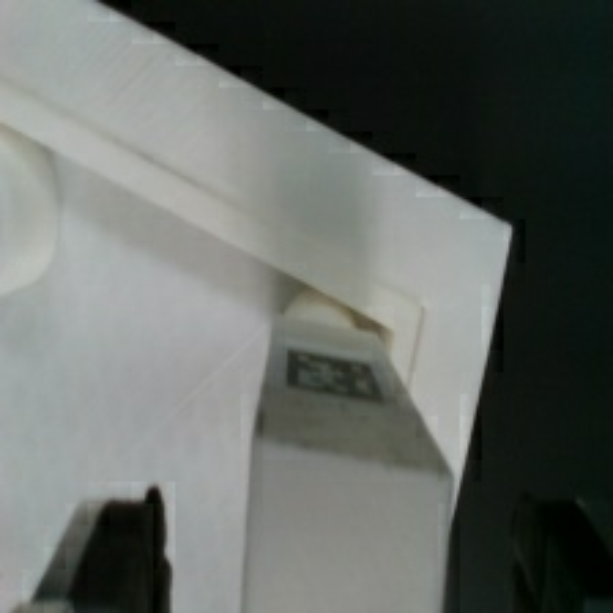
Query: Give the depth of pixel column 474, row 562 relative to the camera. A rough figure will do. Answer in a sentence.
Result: In camera coordinates, pixel column 474, row 562 has a depth of 0.17 meters.
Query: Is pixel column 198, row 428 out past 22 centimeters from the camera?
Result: no
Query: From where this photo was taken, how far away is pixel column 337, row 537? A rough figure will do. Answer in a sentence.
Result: Along the camera's viewing axis, pixel column 337, row 537 is 0.07 meters out.
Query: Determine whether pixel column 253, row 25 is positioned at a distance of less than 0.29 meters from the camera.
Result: yes
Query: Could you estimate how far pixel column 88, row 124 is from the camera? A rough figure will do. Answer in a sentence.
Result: The camera sees pixel column 88, row 124 at a depth of 0.13 meters.
